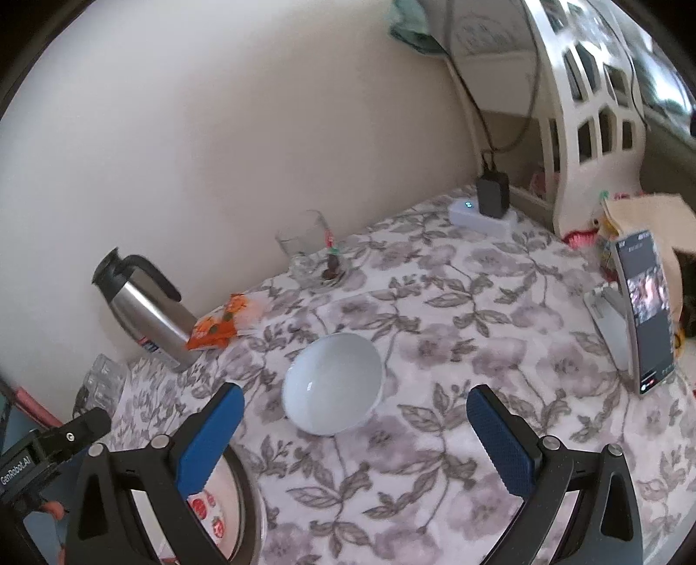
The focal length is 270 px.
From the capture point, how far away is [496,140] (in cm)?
44.5

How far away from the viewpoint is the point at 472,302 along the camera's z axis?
31.5cm

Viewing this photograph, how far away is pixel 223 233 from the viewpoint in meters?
0.49

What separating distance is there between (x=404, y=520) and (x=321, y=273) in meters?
0.36

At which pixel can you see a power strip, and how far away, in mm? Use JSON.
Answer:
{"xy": [481, 219], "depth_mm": 375}

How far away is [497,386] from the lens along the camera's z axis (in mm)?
237

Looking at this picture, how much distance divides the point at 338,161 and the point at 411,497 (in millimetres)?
537

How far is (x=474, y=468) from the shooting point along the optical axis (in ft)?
0.64

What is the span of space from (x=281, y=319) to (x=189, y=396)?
231mm

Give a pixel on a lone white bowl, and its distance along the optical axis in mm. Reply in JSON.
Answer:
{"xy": [332, 385], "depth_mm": 294}

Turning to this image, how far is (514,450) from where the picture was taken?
2.47 inches

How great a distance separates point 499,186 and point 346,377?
32.9 centimetres

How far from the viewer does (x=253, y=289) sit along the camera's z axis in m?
0.54

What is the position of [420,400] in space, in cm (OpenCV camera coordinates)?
(7.1, 9.9, 26.3)

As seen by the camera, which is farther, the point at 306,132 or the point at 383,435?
the point at 306,132

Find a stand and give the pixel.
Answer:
(613,328)

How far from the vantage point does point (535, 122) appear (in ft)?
1.45

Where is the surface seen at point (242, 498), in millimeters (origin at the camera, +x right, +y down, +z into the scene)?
(-109, 189, 195)

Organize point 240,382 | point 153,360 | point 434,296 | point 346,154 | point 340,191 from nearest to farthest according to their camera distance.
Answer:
point 434,296 → point 240,382 → point 346,154 → point 340,191 → point 153,360

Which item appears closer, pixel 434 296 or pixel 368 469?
pixel 368 469
